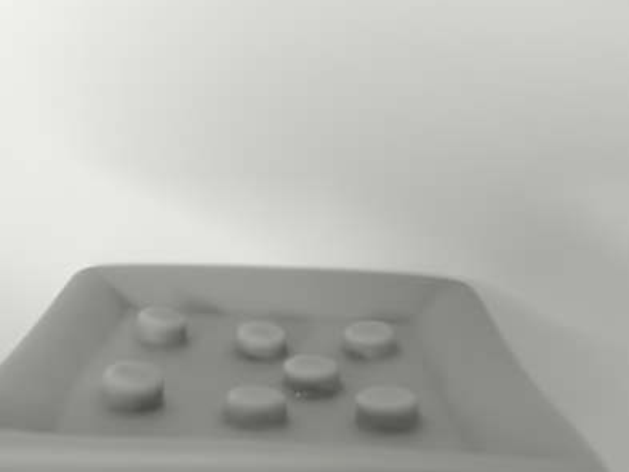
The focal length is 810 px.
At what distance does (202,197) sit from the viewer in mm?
109

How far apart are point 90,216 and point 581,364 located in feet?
0.235

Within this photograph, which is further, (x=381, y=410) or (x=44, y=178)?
(x=44, y=178)

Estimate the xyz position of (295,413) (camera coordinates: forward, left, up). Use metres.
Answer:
(0.078, 0.002, -0.017)

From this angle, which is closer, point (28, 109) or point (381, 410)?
point (381, 410)

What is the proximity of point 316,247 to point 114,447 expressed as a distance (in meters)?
0.051

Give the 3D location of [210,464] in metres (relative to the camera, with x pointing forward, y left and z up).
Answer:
(0.065, 0.009, -0.019)

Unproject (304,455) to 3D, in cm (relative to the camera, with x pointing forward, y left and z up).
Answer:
(6.6, 0.1, -1.8)

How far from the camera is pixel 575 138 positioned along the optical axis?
0.109 meters

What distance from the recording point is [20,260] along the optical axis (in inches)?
4.31

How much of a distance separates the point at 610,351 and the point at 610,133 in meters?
0.030

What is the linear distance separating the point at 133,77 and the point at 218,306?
31 mm

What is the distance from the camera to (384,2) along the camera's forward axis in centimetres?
10.4

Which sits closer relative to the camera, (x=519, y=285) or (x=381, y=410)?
(x=381, y=410)

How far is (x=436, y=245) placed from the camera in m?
0.111

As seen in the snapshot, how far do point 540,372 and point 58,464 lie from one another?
0.074m

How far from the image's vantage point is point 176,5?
0.103m

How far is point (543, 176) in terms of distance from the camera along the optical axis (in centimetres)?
11.0

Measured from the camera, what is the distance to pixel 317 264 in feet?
0.365

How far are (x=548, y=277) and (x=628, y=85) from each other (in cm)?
2.7

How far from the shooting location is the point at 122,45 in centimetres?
10.4
